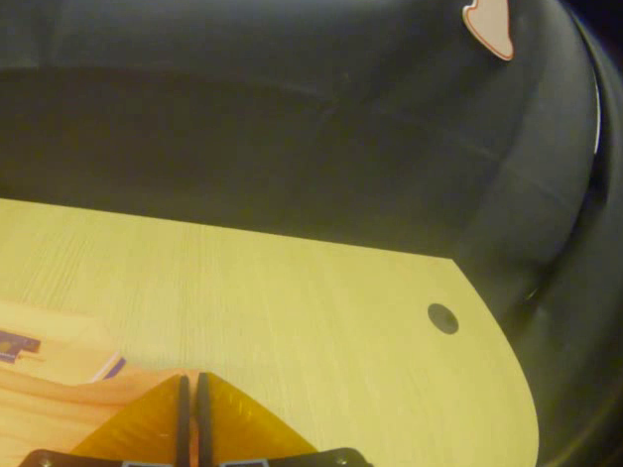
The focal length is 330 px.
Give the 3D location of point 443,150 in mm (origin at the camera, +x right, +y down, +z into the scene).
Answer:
(192, -123, 395)

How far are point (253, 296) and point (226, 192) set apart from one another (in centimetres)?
13.7

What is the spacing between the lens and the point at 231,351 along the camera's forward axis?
8.67 inches

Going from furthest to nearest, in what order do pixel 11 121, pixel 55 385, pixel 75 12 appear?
pixel 11 121 > pixel 75 12 > pixel 55 385

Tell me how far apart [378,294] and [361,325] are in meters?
0.065

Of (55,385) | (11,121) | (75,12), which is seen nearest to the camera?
(55,385)

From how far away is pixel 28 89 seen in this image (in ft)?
0.630

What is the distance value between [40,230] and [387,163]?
405 millimetres

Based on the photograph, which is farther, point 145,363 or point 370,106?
point 370,106

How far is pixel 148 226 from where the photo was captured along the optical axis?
0.306 m

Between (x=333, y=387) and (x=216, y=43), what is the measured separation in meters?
0.358

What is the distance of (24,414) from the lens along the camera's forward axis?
0.312ft

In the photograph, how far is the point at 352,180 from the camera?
0.380 metres

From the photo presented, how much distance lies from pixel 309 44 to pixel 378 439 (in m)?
0.402

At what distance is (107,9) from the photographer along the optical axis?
0.597ft

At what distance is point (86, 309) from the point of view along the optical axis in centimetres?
18.9

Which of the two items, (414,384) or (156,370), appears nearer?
(156,370)

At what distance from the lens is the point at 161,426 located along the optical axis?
0.082 m

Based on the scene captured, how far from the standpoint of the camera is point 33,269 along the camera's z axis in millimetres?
191

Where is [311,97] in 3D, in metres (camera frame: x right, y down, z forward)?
(0.012, -0.158, 0.305)

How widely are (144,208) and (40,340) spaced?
0.211 m

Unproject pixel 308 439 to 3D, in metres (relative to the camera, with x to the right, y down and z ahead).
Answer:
(0.014, 0.162, 0.182)

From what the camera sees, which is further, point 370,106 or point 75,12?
point 370,106
